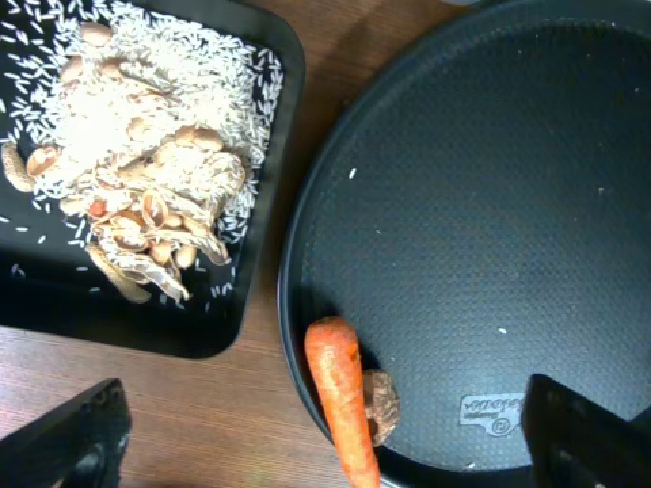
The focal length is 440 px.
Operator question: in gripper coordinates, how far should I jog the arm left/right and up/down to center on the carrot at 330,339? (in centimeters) right 0.1, down 9.5
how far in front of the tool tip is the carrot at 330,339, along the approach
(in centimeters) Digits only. 14.2
